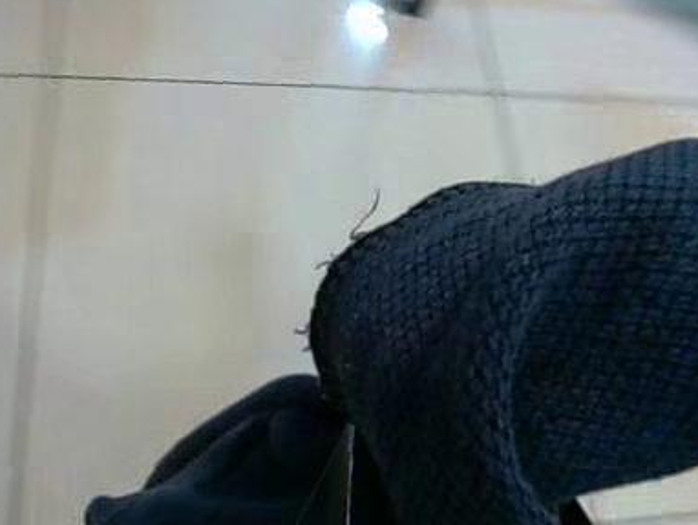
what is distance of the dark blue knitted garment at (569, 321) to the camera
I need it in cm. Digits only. 6.1
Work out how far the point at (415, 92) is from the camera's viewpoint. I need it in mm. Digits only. 1043
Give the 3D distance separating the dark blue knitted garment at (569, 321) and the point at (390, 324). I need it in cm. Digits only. 1.8
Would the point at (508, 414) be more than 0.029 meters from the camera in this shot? yes
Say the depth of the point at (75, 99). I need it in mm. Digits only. 958
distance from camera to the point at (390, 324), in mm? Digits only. 72
